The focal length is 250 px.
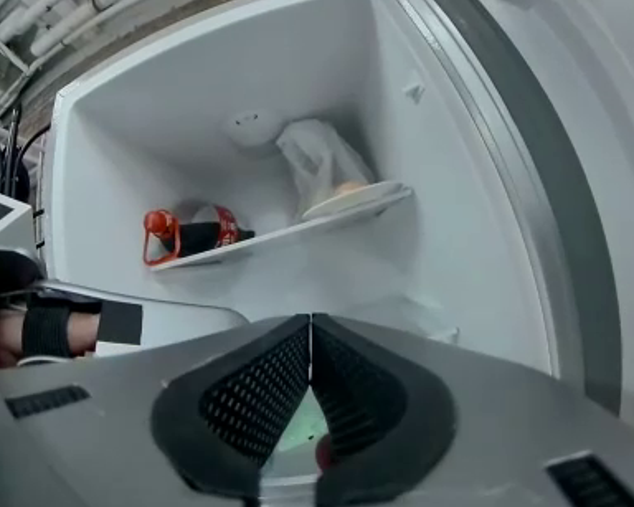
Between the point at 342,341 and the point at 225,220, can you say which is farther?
the point at 225,220

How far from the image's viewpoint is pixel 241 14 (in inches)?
7.48

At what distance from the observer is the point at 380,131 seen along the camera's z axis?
0.35 metres

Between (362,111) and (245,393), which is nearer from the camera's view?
(245,393)

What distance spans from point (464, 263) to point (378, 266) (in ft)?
1.12

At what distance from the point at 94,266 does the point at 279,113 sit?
1.173 ft

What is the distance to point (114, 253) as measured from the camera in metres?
0.28

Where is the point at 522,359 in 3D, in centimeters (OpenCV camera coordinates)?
(19.1, 10.9, 19.9)

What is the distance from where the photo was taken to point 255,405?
3.05 inches

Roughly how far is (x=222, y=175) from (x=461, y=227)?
1.737 ft

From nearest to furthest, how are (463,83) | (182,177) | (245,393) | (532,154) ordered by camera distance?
(245,393), (532,154), (463,83), (182,177)

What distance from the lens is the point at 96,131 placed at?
0.844ft

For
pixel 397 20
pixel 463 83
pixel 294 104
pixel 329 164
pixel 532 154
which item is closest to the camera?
pixel 532 154

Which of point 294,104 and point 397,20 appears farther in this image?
point 294,104

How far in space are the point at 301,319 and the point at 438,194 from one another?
0.23 meters

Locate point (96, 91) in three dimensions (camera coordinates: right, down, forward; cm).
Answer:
(-28.3, -18.8, 20.9)

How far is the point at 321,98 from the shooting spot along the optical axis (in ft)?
1.20

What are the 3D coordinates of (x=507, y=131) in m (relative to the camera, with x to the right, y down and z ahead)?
(0.127, -0.074, 0.128)

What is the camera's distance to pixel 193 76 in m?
0.25

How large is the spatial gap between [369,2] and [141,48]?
0.929 ft

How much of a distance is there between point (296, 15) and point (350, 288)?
0.54 m

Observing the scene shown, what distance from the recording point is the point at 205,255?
34.1 centimetres

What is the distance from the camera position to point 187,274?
1.468 ft
